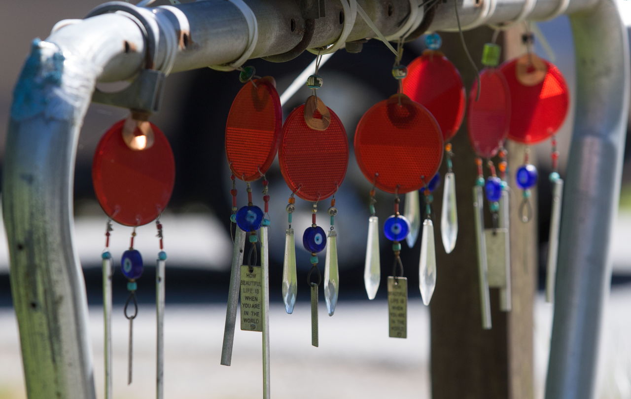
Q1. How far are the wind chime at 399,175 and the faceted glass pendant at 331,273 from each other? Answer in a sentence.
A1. The real-world distance between the wind chime at 399,175 and the faceted glass pendant at 331,273 is approximately 4.5in.

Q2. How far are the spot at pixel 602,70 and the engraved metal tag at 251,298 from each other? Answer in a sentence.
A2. The real-world distance between the spot at pixel 602,70 and the engraved metal tag at 251,298 is approximately 19.5in.

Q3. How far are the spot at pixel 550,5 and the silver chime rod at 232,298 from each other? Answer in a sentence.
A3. The real-world distance between the spot at pixel 550,5 and the silver chime rod at 232,298 is approximately 18.6in.

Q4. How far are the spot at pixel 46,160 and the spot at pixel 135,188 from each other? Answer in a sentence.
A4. The real-world distance between the spot at pixel 46,160 and the spot at pixel 135,188 is approximately 7.5in.

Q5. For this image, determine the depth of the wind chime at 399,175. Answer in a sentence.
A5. As far as I can tell, the wind chime at 399,175 is 41.9in from the camera.

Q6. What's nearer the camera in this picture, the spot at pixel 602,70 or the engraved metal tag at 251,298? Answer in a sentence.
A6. In the comparison between the spot at pixel 602,70 and the engraved metal tag at 251,298, the closer to the camera is the engraved metal tag at 251,298.

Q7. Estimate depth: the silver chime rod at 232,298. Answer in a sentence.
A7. Relative to the camera, the silver chime rod at 232,298 sits at a depth of 39.1in.

